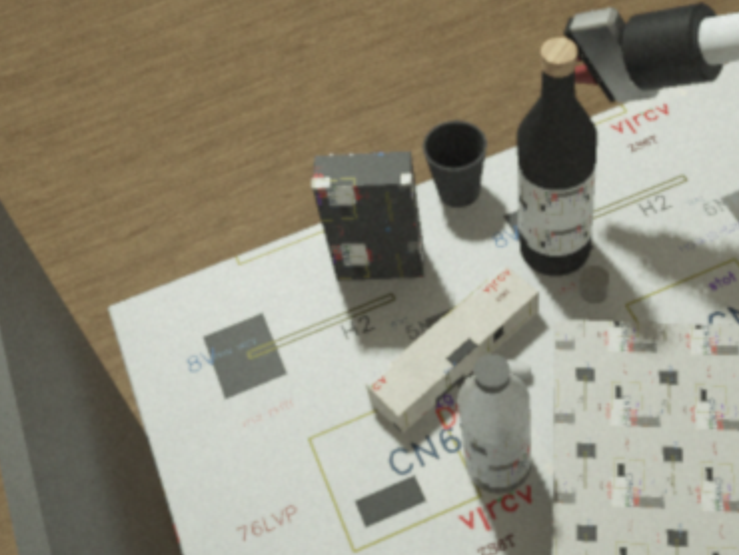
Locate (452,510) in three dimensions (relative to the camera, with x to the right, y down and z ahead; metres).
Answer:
(0.077, 0.214, 1.091)

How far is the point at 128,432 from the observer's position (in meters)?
1.35

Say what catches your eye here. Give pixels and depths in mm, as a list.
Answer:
- cup (456, 152): 1269 mm
- box (452, 348): 1136 mm
- bottle (556, 170): 1060 mm

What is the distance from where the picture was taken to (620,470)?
3.408ft

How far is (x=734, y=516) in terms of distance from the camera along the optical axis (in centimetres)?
100.5

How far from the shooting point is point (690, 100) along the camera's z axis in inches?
51.83

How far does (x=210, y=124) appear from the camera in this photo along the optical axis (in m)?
2.51

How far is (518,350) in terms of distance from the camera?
1171mm

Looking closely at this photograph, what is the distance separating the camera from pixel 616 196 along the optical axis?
4.124ft

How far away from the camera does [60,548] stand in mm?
807

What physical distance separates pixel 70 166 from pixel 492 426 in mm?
1718

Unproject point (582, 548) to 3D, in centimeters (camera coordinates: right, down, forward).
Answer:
(18.1, 22.9, 100.6)

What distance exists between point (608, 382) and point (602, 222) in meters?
0.22

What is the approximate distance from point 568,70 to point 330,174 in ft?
0.84
